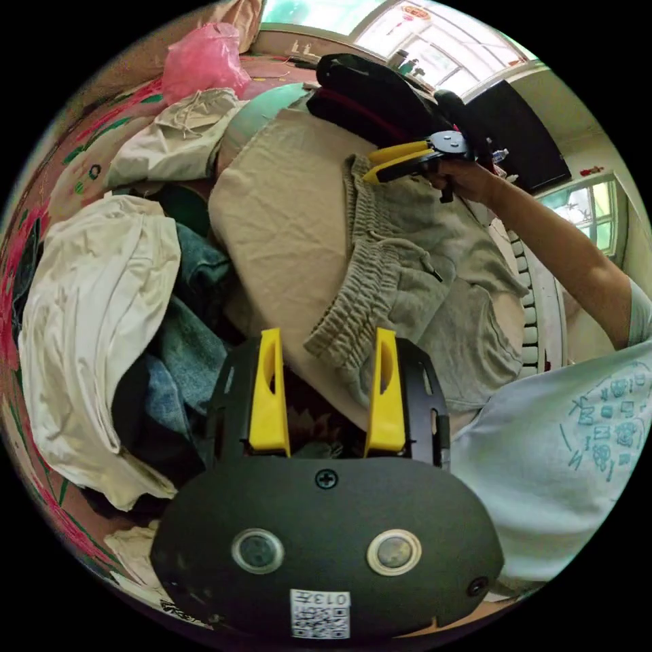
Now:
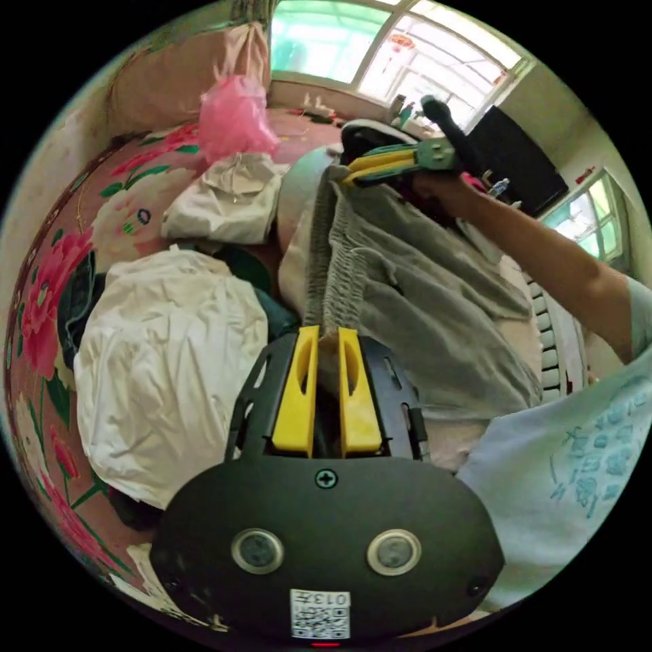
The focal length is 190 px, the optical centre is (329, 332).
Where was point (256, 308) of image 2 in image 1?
[172, 246]
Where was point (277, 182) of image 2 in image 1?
[234, 112]
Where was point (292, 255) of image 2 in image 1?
[230, 179]
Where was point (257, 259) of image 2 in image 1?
[196, 194]
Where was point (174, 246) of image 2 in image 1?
[109, 193]
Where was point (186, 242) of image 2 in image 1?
[125, 188]
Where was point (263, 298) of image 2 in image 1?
[183, 234]
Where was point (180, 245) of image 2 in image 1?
[116, 191]
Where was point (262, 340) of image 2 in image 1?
[167, 284]
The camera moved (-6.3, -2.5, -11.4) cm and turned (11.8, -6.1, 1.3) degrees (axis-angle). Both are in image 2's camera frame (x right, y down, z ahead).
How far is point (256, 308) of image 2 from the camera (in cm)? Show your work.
Same point in image 1: (172, 246)
Lens distortion: too large to triangulate
Depth by eye ≈ 36.7 cm
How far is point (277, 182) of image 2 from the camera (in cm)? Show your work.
Same point in image 1: (234, 112)
Lens distortion: too large to triangulate
Depth by eye ≈ 52.2 cm
